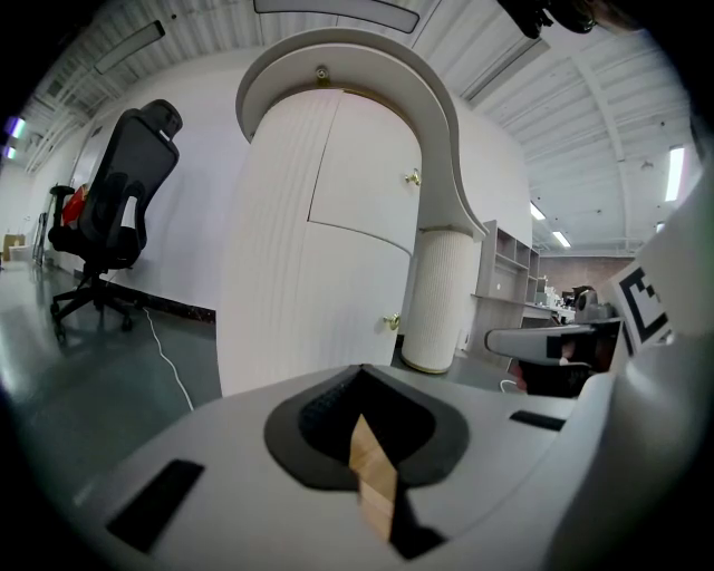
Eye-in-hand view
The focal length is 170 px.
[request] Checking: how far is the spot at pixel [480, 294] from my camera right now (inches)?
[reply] Roughly 43.9 inches from the viewpoint.
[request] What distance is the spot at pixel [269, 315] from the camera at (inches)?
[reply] The spot at pixel [269, 315] sits about 7.3 inches away.
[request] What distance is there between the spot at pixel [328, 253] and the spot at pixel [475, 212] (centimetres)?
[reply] The distance is about 145.0 centimetres.
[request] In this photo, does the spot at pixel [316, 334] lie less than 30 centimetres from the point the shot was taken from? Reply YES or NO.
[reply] YES
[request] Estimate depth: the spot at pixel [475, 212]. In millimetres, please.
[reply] Somewhere near 1115 millimetres.
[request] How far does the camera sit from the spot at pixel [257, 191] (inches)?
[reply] Estimated at 7.2 inches.
